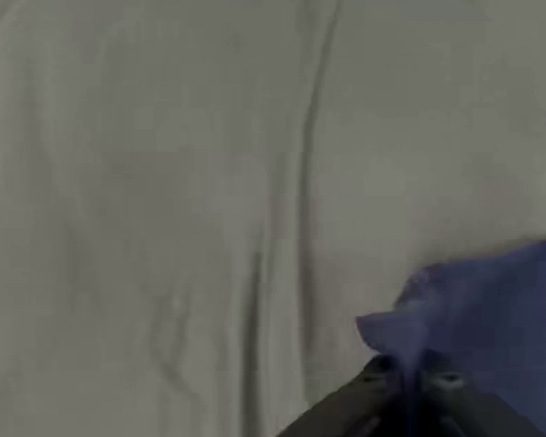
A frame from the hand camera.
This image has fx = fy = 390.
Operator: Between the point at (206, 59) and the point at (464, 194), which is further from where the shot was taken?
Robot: point at (206, 59)
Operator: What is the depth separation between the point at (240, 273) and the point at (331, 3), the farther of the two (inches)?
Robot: 2.7
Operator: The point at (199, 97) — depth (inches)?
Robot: 8.2
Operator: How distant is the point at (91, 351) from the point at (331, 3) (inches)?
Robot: 9.5
